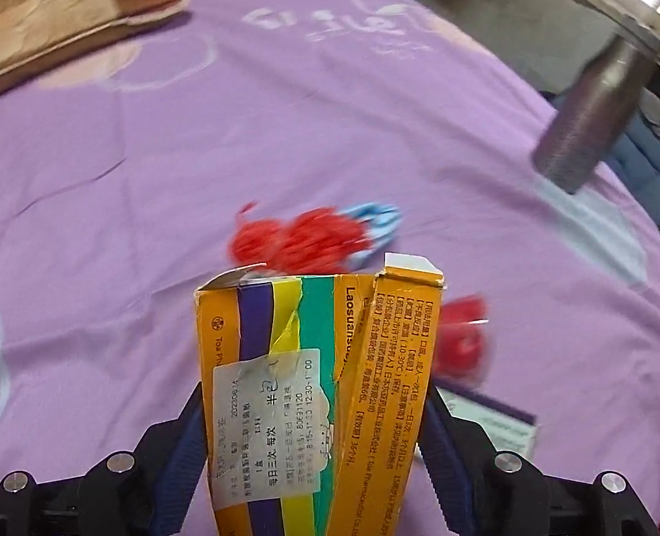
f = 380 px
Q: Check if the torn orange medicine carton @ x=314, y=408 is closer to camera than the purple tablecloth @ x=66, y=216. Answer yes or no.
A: Yes.
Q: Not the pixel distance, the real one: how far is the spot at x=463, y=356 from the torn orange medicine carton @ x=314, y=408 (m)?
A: ~0.113 metres.
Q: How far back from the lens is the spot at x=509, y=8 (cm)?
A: ~105.9 centimetres.
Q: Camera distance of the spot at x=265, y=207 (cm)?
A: ~26.7 centimetres.
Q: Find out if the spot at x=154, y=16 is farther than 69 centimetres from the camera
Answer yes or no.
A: No.
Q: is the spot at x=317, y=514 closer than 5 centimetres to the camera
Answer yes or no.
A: No.
